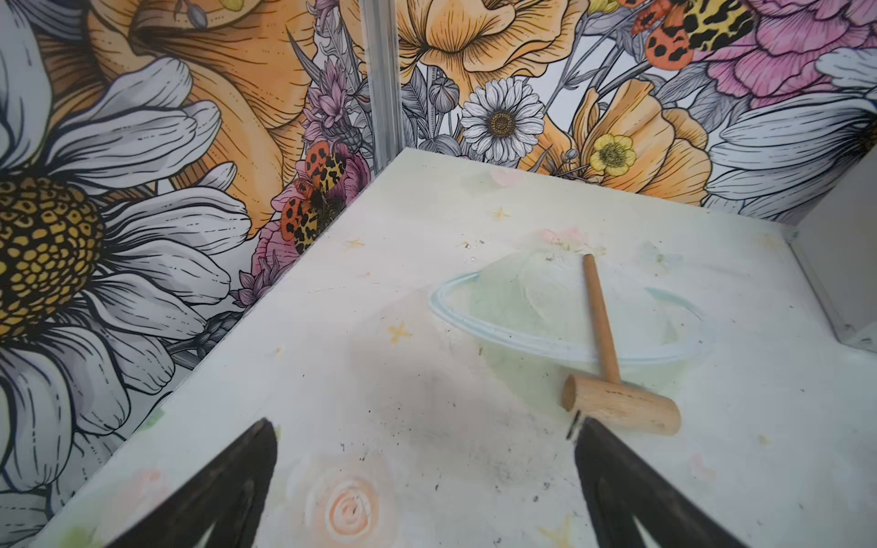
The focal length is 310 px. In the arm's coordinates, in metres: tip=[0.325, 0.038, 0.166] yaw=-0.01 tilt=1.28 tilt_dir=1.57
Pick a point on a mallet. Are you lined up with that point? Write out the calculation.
Mallet: pixel (622, 406)
Going straight down, the gripper lands at: (425, 532)
Offset right in the picture ~ 0.144 m
Offset up in the picture ~ 0.062 m
Picture right, in the arm's axes = (cos(yaw), sin(yaw)) = (cos(-0.01), sin(-0.01)) = (1.000, -0.010)
Picture up, in the arm's axes = (-sin(yaw), cos(yaw)) = (0.010, 1.000)
Move = offset right * picture right + offset up * picture up = 0.144 * (1.000, -0.010) + 0.062 * (0.010, 1.000) = (0.145, 0.061) m
Goal = tip + move = (0.325, 0.038) + (0.145, 0.061) = (0.470, 0.099) m
Length of the move = sqrt(0.145**2 + 0.061**2) = 0.157 m
Lined up (within 0.02 m)? 0.157 >= 0.02, so no
